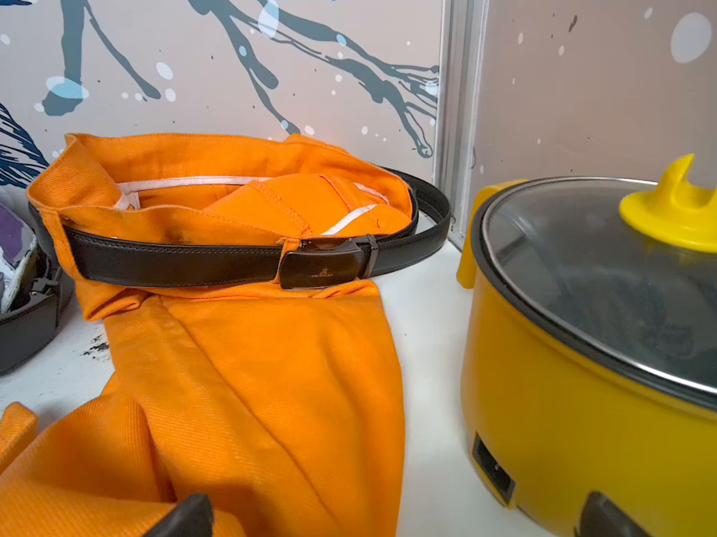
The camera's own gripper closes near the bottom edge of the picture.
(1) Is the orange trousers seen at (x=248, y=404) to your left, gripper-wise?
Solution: Yes.
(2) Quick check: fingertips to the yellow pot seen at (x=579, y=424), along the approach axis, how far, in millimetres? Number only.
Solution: 41
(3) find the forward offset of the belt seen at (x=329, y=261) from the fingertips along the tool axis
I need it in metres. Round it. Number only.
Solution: 0.22
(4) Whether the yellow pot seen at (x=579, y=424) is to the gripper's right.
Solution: Yes.
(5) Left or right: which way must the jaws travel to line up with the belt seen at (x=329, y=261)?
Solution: left
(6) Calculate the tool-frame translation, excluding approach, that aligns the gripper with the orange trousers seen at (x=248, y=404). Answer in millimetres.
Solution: left 76 / down 42
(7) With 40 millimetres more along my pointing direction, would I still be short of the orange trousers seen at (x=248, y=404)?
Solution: Yes.
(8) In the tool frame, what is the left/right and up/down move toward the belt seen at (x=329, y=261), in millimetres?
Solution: left 55 / down 20
